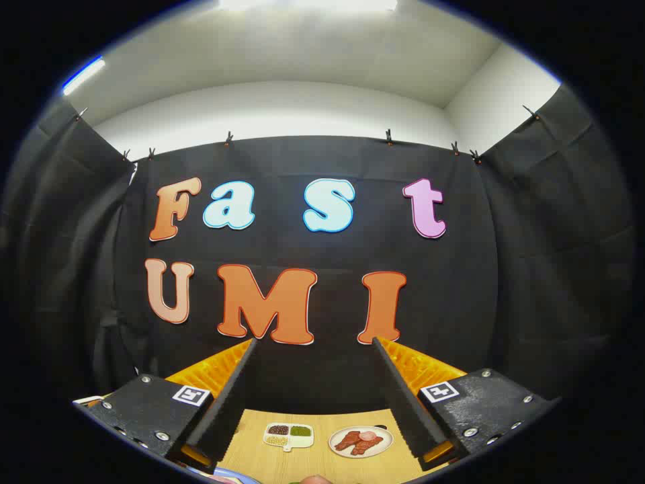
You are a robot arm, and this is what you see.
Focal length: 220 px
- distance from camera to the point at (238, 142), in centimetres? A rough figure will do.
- 102 cm
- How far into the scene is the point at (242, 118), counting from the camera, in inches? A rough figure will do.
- 57 in
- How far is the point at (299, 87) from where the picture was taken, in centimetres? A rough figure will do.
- 166 cm
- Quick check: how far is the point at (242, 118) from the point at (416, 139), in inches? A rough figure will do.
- 57 in
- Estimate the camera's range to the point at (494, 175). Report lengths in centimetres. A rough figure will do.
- 91 cm
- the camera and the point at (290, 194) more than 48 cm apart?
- Yes
